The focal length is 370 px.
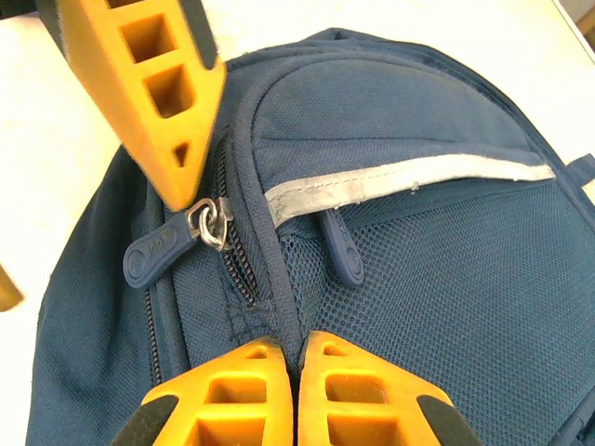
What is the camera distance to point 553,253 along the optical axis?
7.49 inches

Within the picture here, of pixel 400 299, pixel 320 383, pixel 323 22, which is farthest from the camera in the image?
pixel 323 22

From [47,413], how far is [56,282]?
0.044 metres

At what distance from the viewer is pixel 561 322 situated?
0.168 meters

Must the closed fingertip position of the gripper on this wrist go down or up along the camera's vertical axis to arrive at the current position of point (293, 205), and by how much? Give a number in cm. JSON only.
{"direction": "up", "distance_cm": 3.8}

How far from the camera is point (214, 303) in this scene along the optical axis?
102mm

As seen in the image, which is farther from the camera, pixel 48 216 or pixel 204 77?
pixel 48 216

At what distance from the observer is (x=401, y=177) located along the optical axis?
0.118 metres

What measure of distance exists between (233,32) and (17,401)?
29.7 cm

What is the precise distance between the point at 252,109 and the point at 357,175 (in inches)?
1.40

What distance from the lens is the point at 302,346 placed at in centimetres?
8.2

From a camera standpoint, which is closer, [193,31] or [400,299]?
[193,31]

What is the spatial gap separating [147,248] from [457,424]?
85 mm

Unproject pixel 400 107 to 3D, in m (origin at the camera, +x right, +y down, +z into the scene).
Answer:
(0.039, -0.042, 0.136)

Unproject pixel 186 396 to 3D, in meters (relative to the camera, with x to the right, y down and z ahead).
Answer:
(-0.019, 0.030, 0.063)

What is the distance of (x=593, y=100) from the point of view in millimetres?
430

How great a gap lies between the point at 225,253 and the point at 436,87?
121mm

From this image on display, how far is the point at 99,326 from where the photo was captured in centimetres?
13.1

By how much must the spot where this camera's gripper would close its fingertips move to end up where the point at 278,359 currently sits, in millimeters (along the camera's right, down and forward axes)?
(-4, -5, -17)

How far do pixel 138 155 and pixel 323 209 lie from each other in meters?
0.053

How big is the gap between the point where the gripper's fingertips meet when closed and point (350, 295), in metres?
0.027

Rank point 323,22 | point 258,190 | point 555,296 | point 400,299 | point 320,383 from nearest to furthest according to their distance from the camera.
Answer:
point 320,383
point 258,190
point 400,299
point 555,296
point 323,22

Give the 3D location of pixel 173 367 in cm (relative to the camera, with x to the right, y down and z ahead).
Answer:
(-3.5, 4.2, 10.4)

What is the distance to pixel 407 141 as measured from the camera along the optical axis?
5.15 inches

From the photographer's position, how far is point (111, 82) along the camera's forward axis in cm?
8.6

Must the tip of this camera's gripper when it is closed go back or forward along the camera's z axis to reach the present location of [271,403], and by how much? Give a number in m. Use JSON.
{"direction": "back", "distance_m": 0.033}

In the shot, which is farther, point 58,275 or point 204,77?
point 58,275
